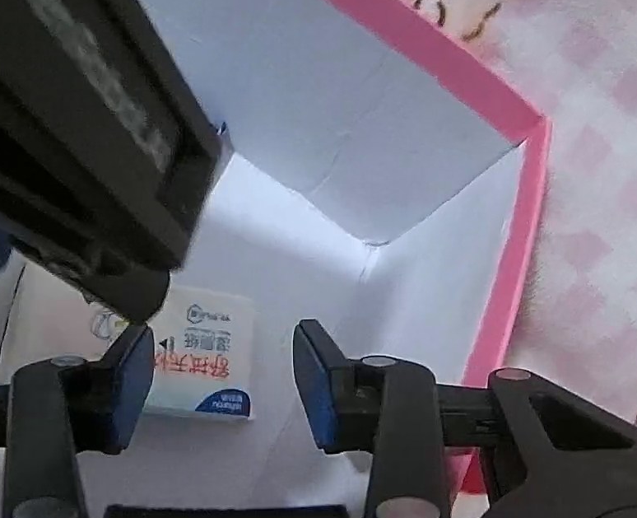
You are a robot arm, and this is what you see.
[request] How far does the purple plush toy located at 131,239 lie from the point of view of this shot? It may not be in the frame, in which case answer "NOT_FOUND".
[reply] NOT_FOUND
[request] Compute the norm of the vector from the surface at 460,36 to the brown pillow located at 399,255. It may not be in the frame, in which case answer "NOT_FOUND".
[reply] NOT_FOUND
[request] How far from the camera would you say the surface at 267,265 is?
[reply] 24.4 centimeters.
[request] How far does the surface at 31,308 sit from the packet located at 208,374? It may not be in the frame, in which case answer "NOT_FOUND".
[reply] 6.0 centimeters.
